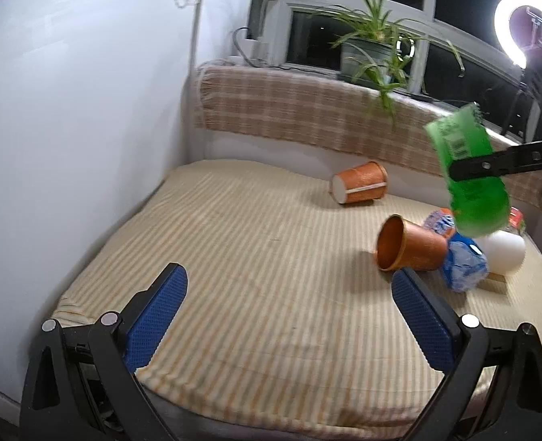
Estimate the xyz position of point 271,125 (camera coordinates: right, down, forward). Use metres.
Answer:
(0.000, -0.190, 0.476)

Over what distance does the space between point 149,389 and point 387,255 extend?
310 mm

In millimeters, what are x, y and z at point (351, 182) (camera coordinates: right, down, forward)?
(135, -64, 398)

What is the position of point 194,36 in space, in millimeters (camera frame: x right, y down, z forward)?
(-168, -377, 394)

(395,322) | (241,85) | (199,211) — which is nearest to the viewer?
(395,322)

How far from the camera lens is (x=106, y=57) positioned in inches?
8.94

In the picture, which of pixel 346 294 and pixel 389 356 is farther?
pixel 346 294

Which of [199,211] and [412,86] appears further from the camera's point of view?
[412,86]

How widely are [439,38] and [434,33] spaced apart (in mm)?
33

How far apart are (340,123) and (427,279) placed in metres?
0.321

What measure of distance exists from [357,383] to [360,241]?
8.32 inches

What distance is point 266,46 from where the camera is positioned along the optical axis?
589 mm

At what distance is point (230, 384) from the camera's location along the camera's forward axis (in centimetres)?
17.0

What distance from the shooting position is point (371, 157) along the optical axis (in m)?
0.458

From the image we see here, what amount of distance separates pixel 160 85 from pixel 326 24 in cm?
101.0

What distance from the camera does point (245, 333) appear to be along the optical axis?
0.702 feet

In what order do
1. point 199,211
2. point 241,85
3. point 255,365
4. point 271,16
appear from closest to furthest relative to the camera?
point 255,365 < point 199,211 < point 241,85 < point 271,16

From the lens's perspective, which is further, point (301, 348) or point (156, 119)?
point (156, 119)

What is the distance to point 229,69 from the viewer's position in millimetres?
433

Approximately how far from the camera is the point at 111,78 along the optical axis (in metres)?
0.253

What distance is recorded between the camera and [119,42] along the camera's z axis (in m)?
0.235

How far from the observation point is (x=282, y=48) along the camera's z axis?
0.999 meters

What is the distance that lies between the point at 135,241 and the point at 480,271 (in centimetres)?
45.1
